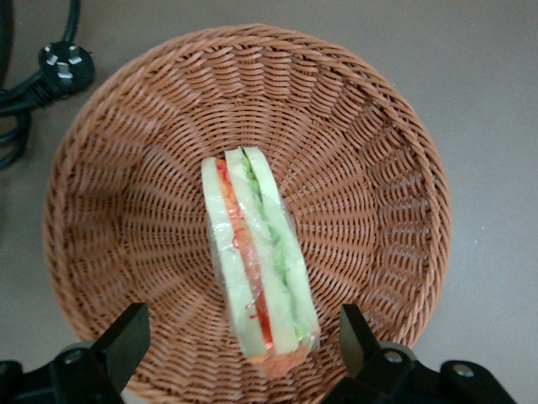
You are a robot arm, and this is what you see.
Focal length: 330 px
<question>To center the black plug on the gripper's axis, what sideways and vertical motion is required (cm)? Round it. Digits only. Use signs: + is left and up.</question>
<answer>(14, 14)</answer>
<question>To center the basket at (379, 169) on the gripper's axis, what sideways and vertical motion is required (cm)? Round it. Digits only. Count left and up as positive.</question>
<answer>(-10, 6)</answer>
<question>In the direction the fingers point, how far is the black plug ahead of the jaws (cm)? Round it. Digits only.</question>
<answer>11</answer>
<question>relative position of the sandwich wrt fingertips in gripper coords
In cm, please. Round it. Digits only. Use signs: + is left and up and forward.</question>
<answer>(0, 2, 3)</answer>
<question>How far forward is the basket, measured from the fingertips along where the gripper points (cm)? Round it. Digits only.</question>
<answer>11</answer>
